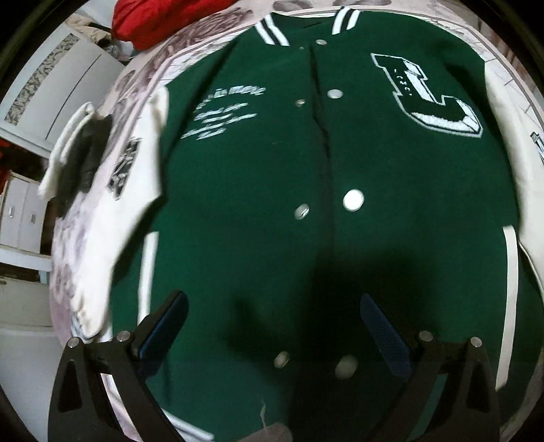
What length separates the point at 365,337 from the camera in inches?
5.01

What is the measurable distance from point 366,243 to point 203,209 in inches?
6.15

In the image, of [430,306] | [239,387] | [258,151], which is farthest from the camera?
[258,151]

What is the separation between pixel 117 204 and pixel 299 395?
362mm

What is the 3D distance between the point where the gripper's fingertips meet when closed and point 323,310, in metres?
0.05

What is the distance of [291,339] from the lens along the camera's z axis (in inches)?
5.77

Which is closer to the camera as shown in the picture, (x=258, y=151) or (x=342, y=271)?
(x=342, y=271)

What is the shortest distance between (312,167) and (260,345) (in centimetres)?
15.7

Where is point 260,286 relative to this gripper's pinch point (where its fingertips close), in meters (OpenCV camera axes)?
(-0.008, 0.012, 0.036)

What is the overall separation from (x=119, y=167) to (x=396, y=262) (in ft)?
1.47

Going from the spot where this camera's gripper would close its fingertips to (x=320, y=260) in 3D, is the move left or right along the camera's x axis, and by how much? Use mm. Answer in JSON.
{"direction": "right", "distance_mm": 38}

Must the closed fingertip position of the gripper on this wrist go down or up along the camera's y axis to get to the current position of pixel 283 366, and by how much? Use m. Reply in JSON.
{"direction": "down", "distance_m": 0.076}

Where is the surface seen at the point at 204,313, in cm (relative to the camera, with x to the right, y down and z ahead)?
(-6.3, 8.0, 17.8)

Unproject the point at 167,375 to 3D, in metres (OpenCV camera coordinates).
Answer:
(-0.122, 0.172, 0.179)

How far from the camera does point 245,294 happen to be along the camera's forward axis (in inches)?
6.65

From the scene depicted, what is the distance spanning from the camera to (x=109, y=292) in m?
0.24

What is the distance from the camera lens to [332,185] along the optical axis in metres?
0.16

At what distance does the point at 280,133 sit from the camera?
193 mm

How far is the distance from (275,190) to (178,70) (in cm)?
43.2

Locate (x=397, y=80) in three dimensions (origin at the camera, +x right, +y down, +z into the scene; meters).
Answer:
(0.144, -0.170, 0.159)

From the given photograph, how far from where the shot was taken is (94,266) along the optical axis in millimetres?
289

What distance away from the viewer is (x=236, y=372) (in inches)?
6.09

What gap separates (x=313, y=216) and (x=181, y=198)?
0.15m

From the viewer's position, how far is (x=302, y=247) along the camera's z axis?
16.2cm

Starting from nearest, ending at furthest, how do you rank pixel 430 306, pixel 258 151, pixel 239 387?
1. pixel 430 306
2. pixel 239 387
3. pixel 258 151

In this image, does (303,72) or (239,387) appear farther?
(303,72)

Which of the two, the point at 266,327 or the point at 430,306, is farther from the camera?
the point at 266,327
